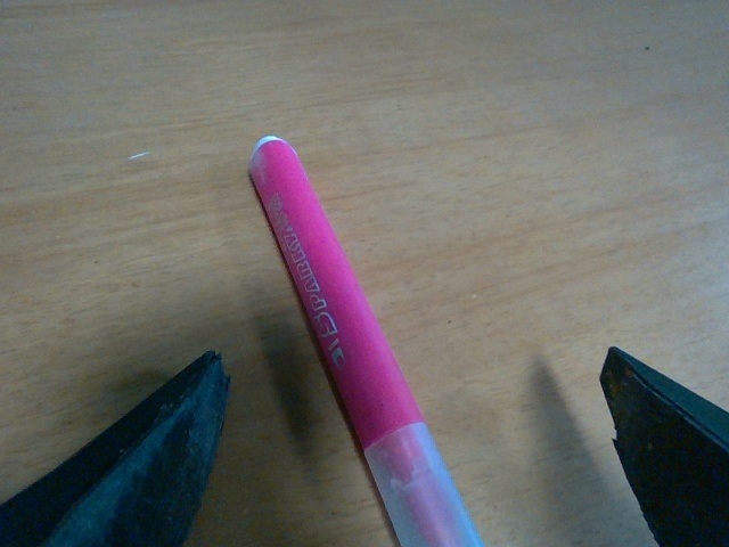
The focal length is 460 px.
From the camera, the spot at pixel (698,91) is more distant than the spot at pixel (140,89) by 6.7 centimeters.
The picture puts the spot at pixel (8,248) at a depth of 11.6 centimeters.
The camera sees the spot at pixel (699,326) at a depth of 13.9 centimeters.
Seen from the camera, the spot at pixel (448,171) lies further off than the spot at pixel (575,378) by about 3.9 centimeters.
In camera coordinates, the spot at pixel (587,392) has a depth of 11.8 centimeters.
